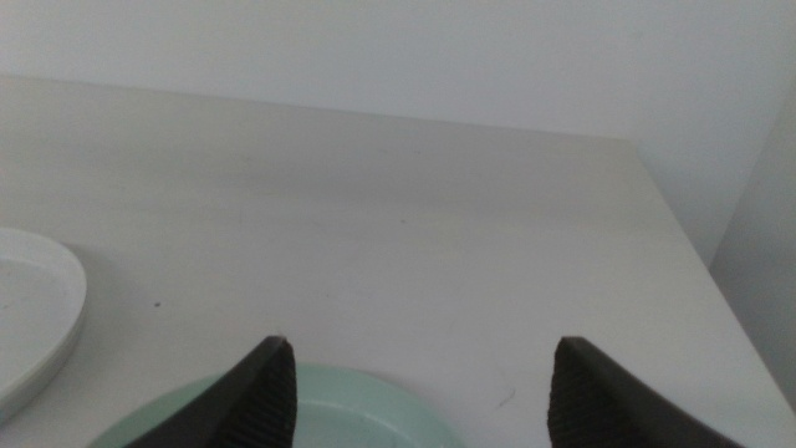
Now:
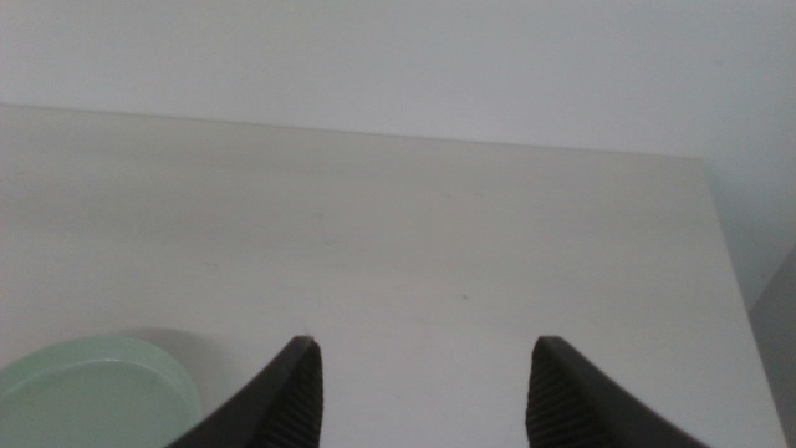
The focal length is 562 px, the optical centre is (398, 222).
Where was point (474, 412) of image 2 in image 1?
[409, 306]
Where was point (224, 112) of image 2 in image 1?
[152, 73]
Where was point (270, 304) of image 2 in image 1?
[182, 215]
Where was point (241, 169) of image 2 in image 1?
[164, 117]
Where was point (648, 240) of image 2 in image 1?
[585, 186]
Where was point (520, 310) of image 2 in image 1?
[459, 230]
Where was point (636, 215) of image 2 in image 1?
[571, 168]
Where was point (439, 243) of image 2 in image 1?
[374, 178]
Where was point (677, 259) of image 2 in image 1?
[613, 199]
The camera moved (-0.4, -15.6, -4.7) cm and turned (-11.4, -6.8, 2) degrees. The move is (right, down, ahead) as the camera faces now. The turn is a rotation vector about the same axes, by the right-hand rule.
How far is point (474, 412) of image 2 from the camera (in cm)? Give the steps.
Match in image 1: (409, 306)
Lens distortion: small
Without the rotation = (409, 306) rotated by (11.4, 6.8, -2) degrees = (477, 192)
Parallax in y = 192 - 412 = -220 px
Pixels from centre = 192 - 222 = -30 px
Depth = (focal length · move down - pixels from centre · move ahead) / parallax = (562 · (-15.6) - (-30) · (-4.7)) / (-220) = (-8767.2 - 141) / (-220) = -8908.2 / (-220) = 40.5 cm
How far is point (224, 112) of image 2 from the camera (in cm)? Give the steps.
Match in image 1: (152, 73)
Lens distortion: small
Without the rotation = (152, 73) rotated by (11.4, 6.8, -2) degrees = (206, -37)
Parallax in y = -37 - 112 = -149 px
Pixels from centre = -37 - 222 = -259 px
Depth = (focal length · move down - pixels from centre · move ahead) / parallax = (562 · (-15.6) - (-259) · (-4.7)) / (-149) = (-8767.2 - 1217.3) / (-149) = -9984.5 / (-149) = 67.0 cm
